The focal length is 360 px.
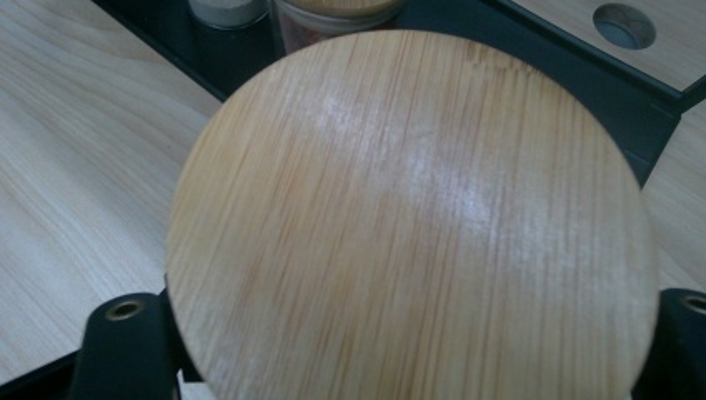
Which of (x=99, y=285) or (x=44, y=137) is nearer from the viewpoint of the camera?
(x=99, y=285)

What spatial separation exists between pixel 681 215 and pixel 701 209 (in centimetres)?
1.6

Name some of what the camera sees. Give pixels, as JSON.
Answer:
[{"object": "lid", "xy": [412, 225]}]

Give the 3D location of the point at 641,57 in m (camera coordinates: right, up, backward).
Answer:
(0.223, 0.110, -0.277)

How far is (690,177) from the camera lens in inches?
9.29

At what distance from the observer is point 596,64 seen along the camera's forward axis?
25.1 cm

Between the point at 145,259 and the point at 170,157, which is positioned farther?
the point at 170,157

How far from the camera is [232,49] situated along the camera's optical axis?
23.6 cm

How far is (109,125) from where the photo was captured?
222 mm

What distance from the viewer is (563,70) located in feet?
0.819

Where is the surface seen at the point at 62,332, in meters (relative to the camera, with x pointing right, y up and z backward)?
(-0.143, -0.066, -0.178)

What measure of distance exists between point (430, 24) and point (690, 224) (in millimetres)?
212

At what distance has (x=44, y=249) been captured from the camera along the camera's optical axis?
0.630 ft

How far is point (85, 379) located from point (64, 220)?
185 millimetres

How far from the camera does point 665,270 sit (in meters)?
0.209

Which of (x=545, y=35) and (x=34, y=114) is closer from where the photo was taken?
(x=34, y=114)

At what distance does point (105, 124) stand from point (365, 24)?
0.583 feet

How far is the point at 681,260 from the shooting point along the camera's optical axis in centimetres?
21.3
